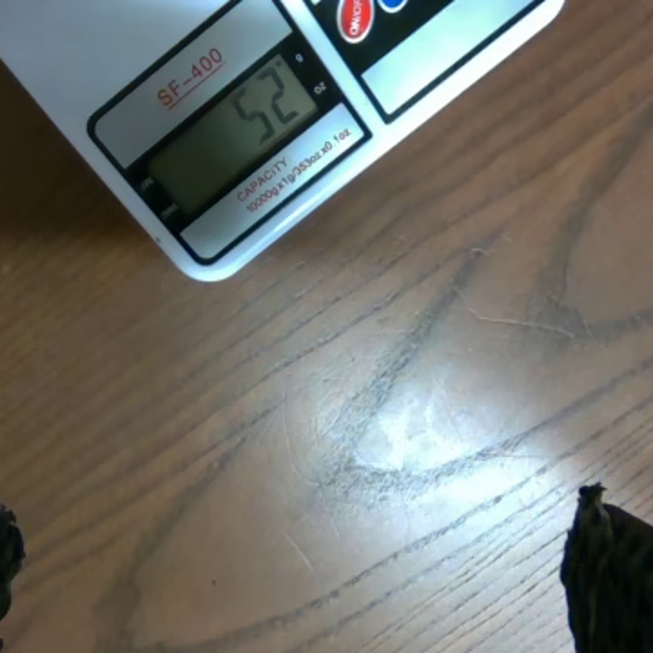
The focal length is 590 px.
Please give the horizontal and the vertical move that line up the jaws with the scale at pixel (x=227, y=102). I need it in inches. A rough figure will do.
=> 1 inch left, 2 inches up.
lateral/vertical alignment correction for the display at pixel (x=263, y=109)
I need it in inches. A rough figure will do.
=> 0 inches left, 2 inches up.
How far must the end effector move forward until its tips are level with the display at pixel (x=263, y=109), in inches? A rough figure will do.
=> 5 inches.
